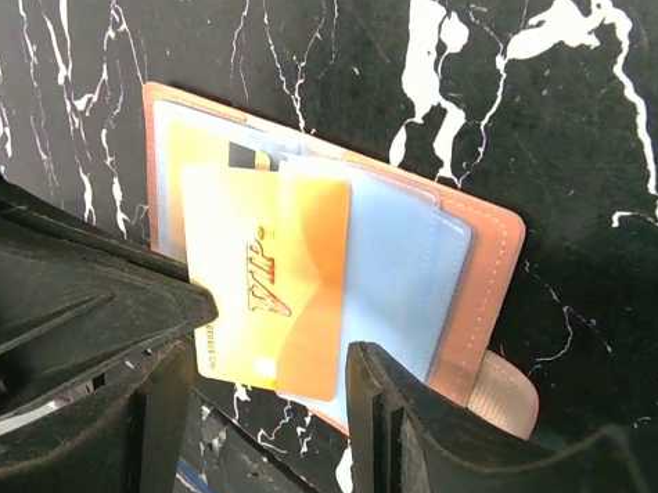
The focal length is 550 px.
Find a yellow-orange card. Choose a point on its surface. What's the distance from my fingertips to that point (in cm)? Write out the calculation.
Where the fingertips would meet: at (267, 350), depth ≈ 14.9 cm
Yellow-orange card: at (263, 229), depth ≈ 17.3 cm
Ahead = object depth − fingertip depth = 17.3 − 14.9 = 2.4 cm
Right of the fingertips ≈ -0.3 cm
Down from the fingertips ≈ -3.6 cm
Total distance = √(ahead² + right² + down²) = √(2.4² + (-0.3)² + (-3.6)²) = 4.3 cm
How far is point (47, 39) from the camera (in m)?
0.272
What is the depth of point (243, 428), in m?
0.263
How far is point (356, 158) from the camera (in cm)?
16.1
